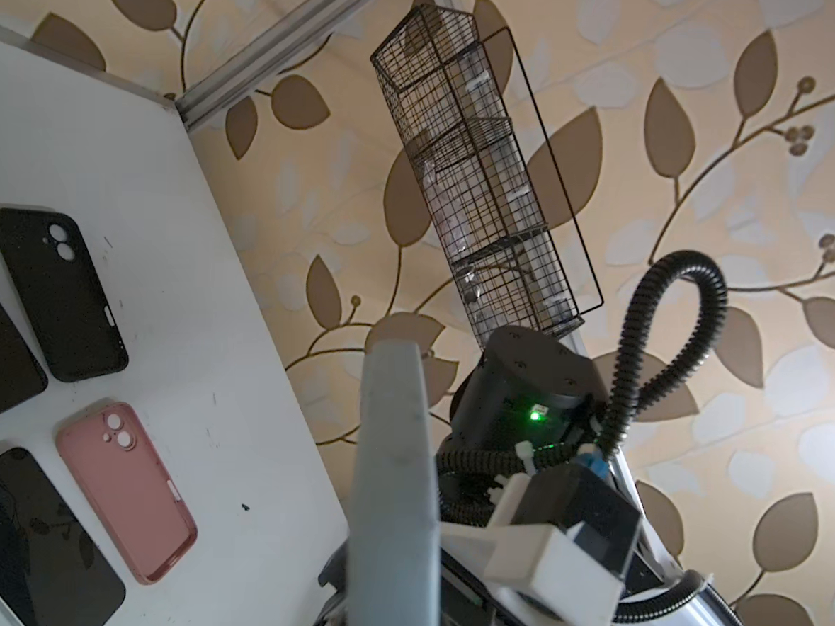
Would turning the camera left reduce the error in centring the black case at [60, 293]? yes
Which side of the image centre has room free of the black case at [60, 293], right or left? right
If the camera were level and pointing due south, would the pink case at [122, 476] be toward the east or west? east
